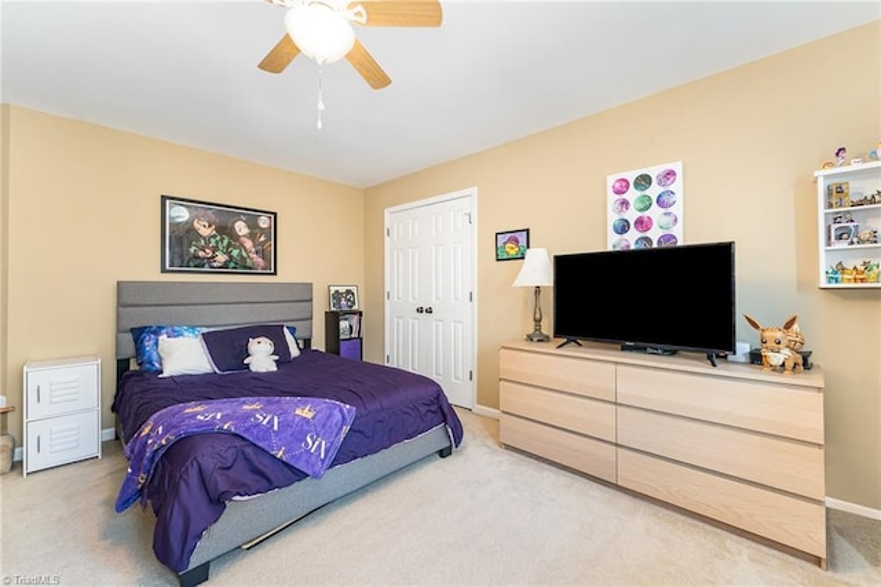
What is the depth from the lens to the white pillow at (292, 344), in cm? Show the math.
Edges: (288, 325), (296, 357)
Actual span across the view ≈ 30.0 cm
Apparent span = sqrt((296 - 288)^2 + (357 - 325)^2) = 33 px
Focal length ≈ 380 px
Distance from the camera = focal length * actual span / apparent span = 380 * 30.0 / 33 = 345.5 cm
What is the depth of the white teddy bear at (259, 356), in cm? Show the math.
Edges: (261, 336), (261, 372)
Actual span across the view ≈ 28.6 cm
Apparent span = 372 - 336 = 36 px
Distance from the camera = focal length * actual span / apparent span = 380 * 28.6 / 36 = 301.9 cm
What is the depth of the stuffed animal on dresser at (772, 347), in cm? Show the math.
Edges: (744, 317), (798, 317)
Actual span across the view ≈ 26.4 cm
Apparent span = 798 - 744 = 54 px
Distance from the camera = focal length * actual span / apparent span = 380 * 26.4 / 54 = 185.8 cm
